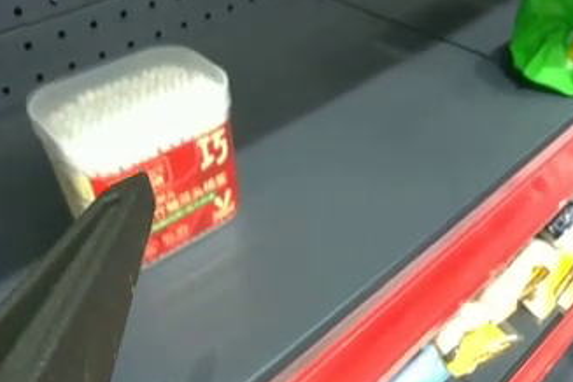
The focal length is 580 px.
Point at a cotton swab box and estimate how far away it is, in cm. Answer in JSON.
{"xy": [130, 118], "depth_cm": 27.2}
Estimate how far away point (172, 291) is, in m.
0.297
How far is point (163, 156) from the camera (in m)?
0.277
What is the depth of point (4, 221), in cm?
33.7
